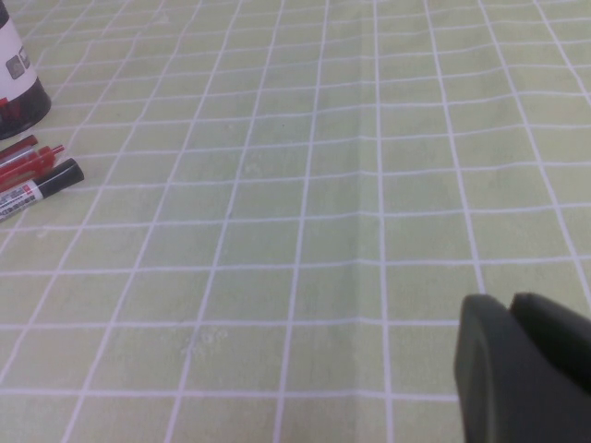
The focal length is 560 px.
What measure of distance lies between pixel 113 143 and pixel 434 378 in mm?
301

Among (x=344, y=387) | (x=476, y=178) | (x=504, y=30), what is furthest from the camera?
(x=504, y=30)

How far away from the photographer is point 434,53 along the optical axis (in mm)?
452

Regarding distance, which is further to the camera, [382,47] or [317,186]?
[382,47]

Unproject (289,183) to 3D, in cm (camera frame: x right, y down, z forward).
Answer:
(0.1, -2.9, 36.1)

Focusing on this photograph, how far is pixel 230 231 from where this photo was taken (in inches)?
13.21

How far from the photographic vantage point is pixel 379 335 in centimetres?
26.3

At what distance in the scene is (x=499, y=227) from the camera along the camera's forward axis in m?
0.302

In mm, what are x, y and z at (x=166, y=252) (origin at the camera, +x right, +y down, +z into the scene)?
(-72, 15, 331)

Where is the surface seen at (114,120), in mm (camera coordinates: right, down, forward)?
(-141, -87, 453)

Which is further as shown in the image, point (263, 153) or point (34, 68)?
point (34, 68)

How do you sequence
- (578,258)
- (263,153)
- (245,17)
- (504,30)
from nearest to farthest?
(578,258)
(263,153)
(504,30)
(245,17)

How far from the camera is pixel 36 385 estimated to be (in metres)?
0.276

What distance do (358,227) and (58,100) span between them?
0.317 m

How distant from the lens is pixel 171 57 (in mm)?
522

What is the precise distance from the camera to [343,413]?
23.6cm

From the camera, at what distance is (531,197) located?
12.39 inches

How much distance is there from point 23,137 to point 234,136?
0.177m

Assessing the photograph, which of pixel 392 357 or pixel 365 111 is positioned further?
pixel 365 111

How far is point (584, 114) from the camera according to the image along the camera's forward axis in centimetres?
36.3

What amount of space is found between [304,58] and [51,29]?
1.021 ft

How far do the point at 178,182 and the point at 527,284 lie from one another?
22.7 centimetres
